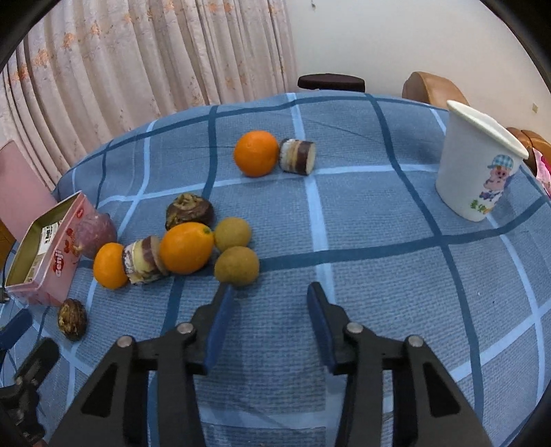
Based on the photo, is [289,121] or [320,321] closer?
[320,321]

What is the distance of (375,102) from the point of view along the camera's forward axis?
205mm

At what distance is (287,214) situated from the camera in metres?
0.175

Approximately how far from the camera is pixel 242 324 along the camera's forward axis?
0.395 feet

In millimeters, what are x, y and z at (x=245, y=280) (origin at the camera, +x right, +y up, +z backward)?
(-14, -28, -128)

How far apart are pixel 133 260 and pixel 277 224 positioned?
0.116 metres

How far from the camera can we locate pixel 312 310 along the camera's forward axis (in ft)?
0.347

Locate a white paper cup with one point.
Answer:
(477, 172)

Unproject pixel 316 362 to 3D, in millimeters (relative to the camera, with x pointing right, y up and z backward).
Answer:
(26, -69, -99)

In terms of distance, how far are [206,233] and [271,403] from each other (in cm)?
11.4

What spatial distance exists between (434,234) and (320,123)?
17.2cm

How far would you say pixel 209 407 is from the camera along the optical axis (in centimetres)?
8.6

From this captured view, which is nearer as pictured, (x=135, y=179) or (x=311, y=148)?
(x=311, y=148)

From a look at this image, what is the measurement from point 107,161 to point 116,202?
0.336ft

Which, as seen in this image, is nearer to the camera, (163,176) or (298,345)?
(298,345)

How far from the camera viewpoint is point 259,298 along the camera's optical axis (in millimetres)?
131

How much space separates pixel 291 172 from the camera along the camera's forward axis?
0.208m

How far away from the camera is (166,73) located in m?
0.862
